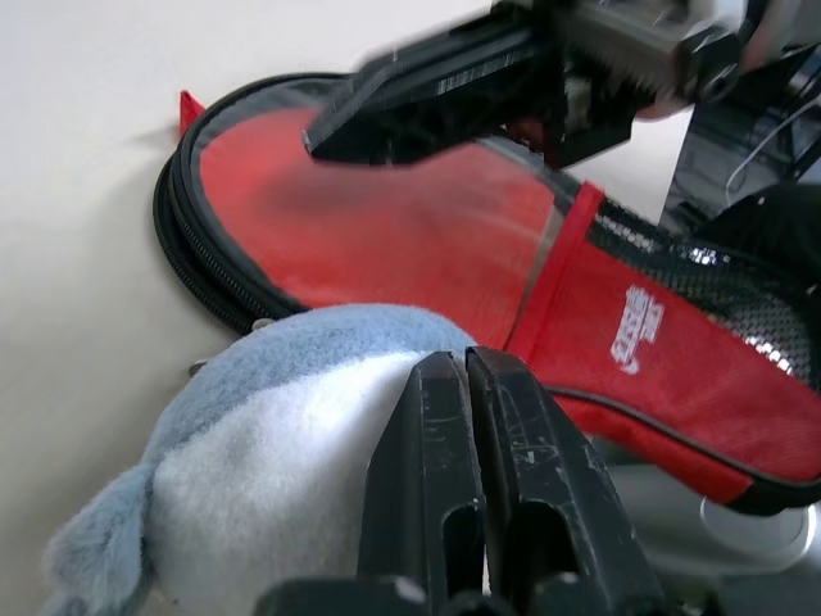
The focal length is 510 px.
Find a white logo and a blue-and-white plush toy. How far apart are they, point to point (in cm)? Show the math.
White logo: at (643, 313), depth ≈ 18.4 cm
Blue-and-white plush toy: at (240, 499), depth ≈ 7.9 cm
Offset across the image ≈ 11.5 cm
Depth offset = 18.4 - 7.9 = 10.5 cm
Total distance = √(offset across the image² + depth offset²) = √(11.5² + 10.5²) = 15.6 cm
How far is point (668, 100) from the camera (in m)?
0.120
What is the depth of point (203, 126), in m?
0.197
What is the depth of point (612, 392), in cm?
16.3
